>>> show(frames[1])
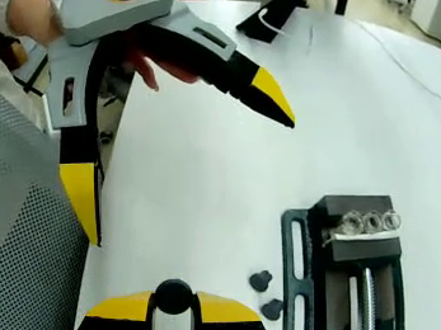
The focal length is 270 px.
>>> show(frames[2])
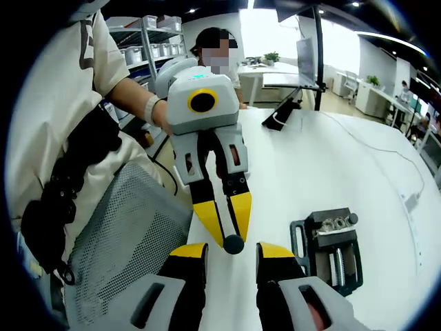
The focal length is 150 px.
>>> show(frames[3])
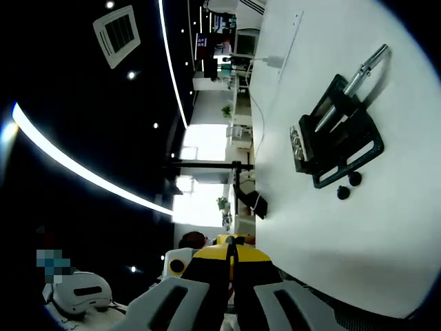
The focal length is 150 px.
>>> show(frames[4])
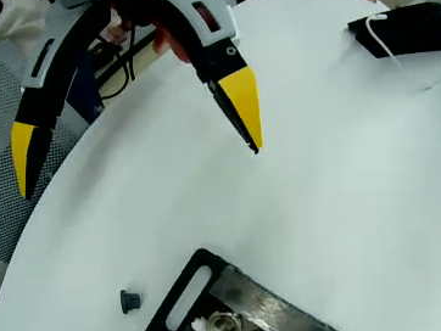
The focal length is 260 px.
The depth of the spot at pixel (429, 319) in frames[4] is 14 centimetres.
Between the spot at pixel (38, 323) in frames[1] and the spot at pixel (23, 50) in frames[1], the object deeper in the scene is the spot at pixel (23, 50) in frames[1].
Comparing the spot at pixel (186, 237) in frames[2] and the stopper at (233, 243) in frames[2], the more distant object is the spot at pixel (186, 237) in frames[2].
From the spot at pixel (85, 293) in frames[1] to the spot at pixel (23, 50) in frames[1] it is 195 centimetres.
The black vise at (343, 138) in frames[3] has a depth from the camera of 13 centimetres.
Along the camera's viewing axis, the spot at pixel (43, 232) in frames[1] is 21 centimetres out.
